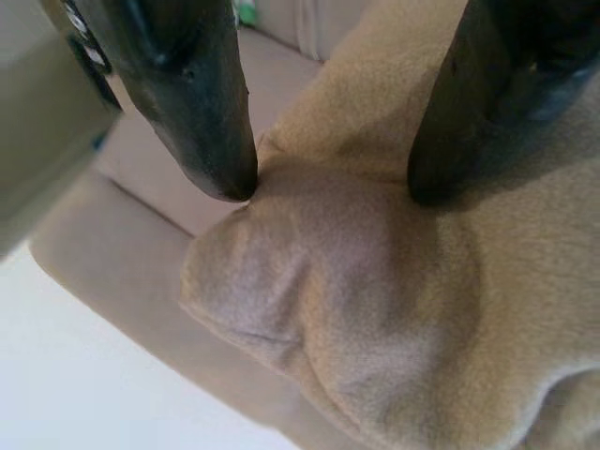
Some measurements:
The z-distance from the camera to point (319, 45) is 65.5cm.
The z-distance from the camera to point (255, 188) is 9.8cm.
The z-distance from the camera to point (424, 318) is 8.8cm.
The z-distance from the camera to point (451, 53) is 6.7cm.
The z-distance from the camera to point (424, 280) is 9.0cm.
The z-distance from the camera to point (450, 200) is 9.2cm.
